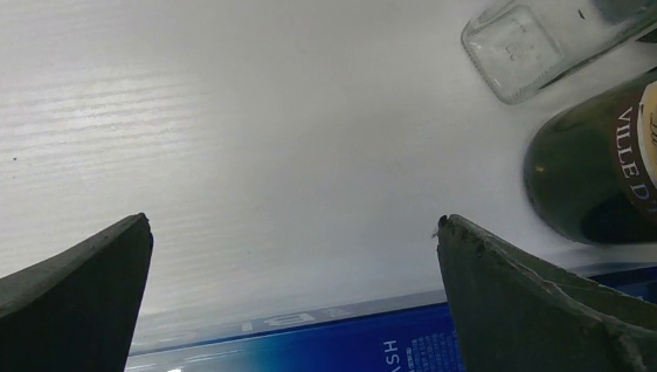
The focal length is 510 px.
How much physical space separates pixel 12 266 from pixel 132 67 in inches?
4.38

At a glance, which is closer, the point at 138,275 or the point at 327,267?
the point at 138,275

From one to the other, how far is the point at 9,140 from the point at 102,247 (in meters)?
0.17

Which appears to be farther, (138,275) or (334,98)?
(334,98)

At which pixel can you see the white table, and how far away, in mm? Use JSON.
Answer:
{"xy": [214, 61], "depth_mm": 259}

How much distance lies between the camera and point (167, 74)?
25.3 centimetres

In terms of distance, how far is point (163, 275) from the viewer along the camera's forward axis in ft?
0.78

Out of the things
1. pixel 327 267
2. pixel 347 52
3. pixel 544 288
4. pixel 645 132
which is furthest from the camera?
pixel 347 52

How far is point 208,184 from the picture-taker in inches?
9.79

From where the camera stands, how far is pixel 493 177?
0.906 feet

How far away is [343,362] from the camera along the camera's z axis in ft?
0.63

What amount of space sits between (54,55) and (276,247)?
148mm

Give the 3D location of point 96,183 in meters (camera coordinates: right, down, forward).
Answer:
(-0.113, -0.001, 0.239)

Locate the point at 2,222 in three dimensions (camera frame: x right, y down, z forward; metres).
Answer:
(-0.154, 0.018, 0.229)

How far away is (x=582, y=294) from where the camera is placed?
9.0cm

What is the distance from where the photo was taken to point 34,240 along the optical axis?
0.23 m

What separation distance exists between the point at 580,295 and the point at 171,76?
219 mm

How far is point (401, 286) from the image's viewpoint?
258 mm
